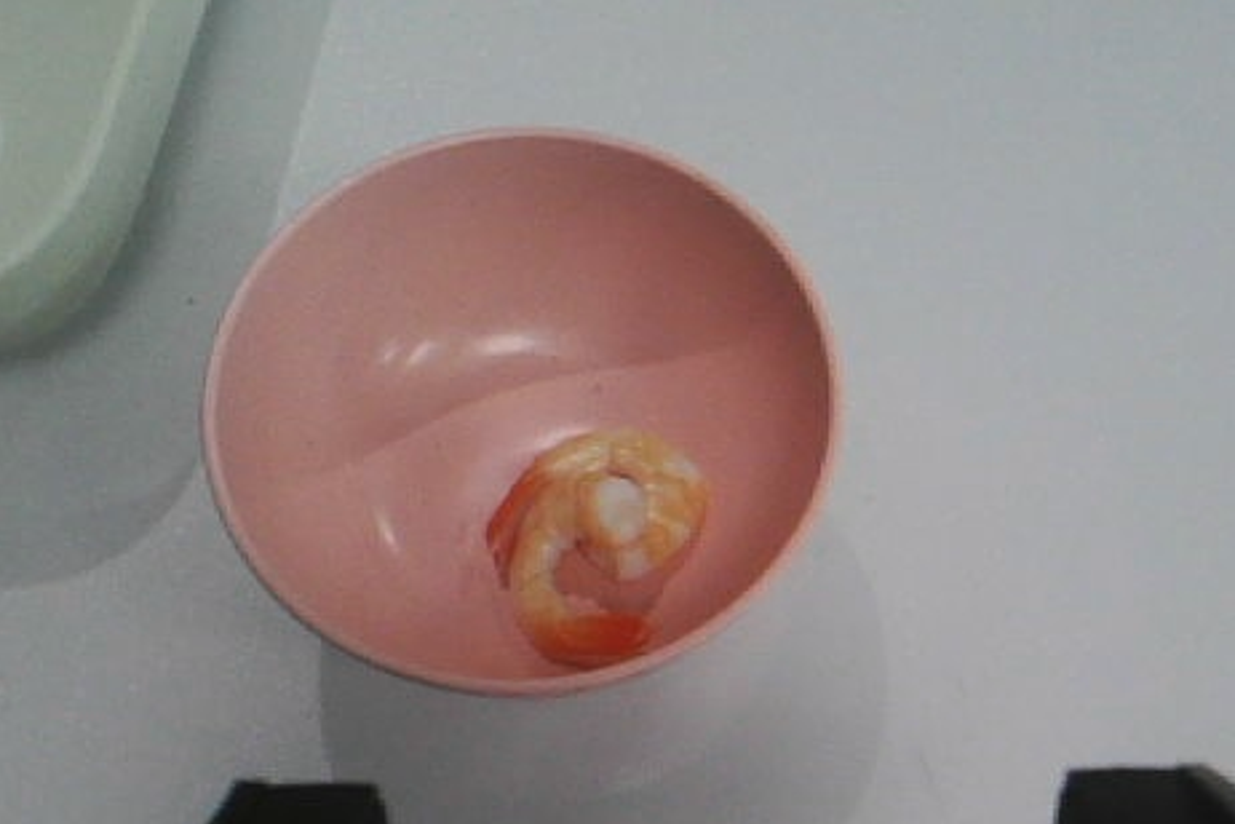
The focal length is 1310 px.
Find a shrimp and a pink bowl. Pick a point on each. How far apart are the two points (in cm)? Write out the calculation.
Shrimp: pixel (613, 496), depth ≈ 30.5 cm
Pink bowl: pixel (495, 295), depth ≈ 33.0 cm
Difference in the image plane ≈ 5.9 cm
Depth difference = 33.0 − 30.5 = 2.5 cm
Total distance = √(difference in the image plane² + depth difference²) = √(5.9² + 2.5²) = 6.4 cm
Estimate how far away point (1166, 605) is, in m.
0.33
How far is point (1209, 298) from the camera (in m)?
0.37
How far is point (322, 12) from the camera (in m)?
0.39
